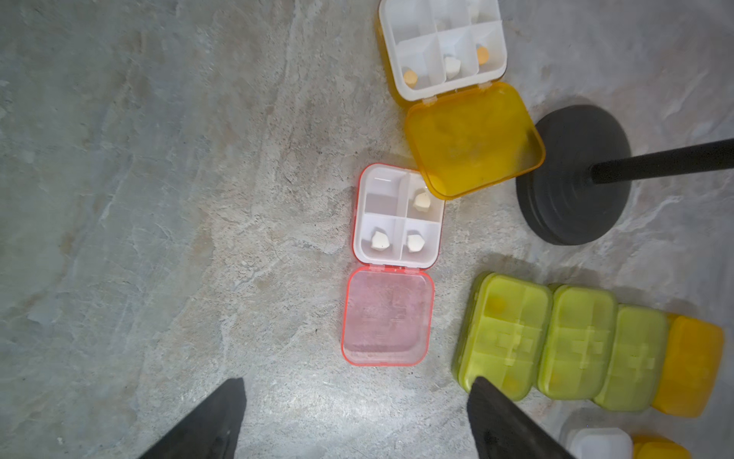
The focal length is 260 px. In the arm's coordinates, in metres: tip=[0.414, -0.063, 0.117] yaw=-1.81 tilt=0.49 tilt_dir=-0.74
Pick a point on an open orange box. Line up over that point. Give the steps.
Open orange box: at (442, 44)
Going straight down, the gripper lands at: (323, 308)
Error right in the picture ≈ 0.081 m
Error up in the picture ≈ 0.175 m
Picture right, in the arm's axes = (cos(yaw), sin(yaw)) = (cos(-1.81), sin(-1.81)) = (-0.237, -0.972)
Picture up, in the arm's axes = (-sin(yaw), cos(yaw)) = (0.972, -0.237)
Move = error right × picture right + error up × picture up = 0.081 × (-0.237, -0.972) + 0.175 × (0.972, -0.237) = (0.151, -0.120) m
New position = tip + move = (0.414, -0.063) + (0.151, -0.120) = (0.565, -0.183) m
Distance to move = √(0.151² + (-0.120)²) = 0.193 m
Lined up before the move (within 0.02 m)? 0.193 ≥ 0.02, so no
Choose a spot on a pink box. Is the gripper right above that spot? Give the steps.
Pink box: at (399, 214)
Going straight down, the gripper lands at: (323, 308)
Error right in the picture ≈ 0.055 m
Error up in the picture ≈ 0.065 m
Picture right, in the arm's axes = (cos(yaw), sin(yaw)) = (cos(-1.81), sin(-1.81)) = (-0.237, -0.972)
Picture up, in the arm's axes = (-sin(yaw), cos(yaw)) = (0.972, -0.237)
Move = error right × picture right + error up × picture up = 0.055 × (-0.237, -0.972) + 0.065 × (0.972, -0.237) = (0.050, -0.069) m
New position = tip + move = (0.414, -0.063) + (0.050, -0.069) = (0.464, -0.132) m
Distance to move = √(0.050² + (-0.069)²) = 0.085 m
Lined up (within 0.02 m)? 0.085 ≥ 0.02, so no
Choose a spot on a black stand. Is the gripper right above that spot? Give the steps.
Black stand: at (575, 174)
Going straight down, the gripper lands at: (323, 308)
Error right in the picture ≈ 0.208 m
Error up in the picture ≈ 0.097 m
Picture right, in the arm's axes = (cos(yaw), sin(yaw)) = (cos(-1.81), sin(-1.81)) = (-0.237, -0.972)
Picture up, in the arm's axes = (-sin(yaw), cos(yaw)) = (0.972, -0.237)
Move = error right × picture right + error up × picture up = 0.208 × (-0.237, -0.972) + 0.097 × (0.972, -0.237) = (0.045, -0.225) m
New position = tip + move = (0.414, -0.063) + (0.045, -0.225) = (0.459, -0.288) m
Distance to move = √(0.045² + (-0.225)²) = 0.229 m
Lined up (within 0.02 m)? 0.229 ≥ 0.02, so no
